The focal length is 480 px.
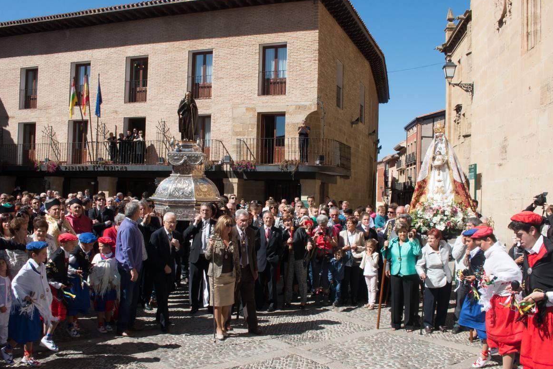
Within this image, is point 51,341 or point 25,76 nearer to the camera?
point 51,341

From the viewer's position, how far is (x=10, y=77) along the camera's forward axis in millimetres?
24577

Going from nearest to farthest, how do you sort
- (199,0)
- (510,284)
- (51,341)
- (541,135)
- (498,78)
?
1. (510,284)
2. (51,341)
3. (541,135)
4. (498,78)
5. (199,0)

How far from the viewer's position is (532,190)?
10.6 meters

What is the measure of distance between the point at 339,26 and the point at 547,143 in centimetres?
1393

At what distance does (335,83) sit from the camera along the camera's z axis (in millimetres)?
21504

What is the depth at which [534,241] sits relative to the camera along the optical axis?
458 cm

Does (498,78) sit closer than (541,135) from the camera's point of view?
No

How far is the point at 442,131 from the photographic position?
11576 mm

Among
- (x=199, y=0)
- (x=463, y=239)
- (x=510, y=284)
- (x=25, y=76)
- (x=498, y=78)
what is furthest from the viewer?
(x=25, y=76)

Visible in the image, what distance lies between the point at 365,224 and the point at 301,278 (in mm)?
1597

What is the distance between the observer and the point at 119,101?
73.2 ft

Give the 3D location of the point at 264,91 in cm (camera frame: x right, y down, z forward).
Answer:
(-52, -393, 2045)

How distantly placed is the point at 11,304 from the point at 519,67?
1151 centimetres

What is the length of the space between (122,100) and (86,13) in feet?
13.8

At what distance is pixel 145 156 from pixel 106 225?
1299 cm

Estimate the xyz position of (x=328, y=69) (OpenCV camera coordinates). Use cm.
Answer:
(222, -491, 2054)

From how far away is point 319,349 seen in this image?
235 inches

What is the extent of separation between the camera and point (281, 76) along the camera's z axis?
2020 centimetres

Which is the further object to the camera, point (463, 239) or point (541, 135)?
point (541, 135)

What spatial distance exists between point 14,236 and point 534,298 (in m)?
5.98

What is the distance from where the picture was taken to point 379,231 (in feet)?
30.8

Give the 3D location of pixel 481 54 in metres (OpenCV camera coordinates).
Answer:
(6.28, -3.97, 14.79)
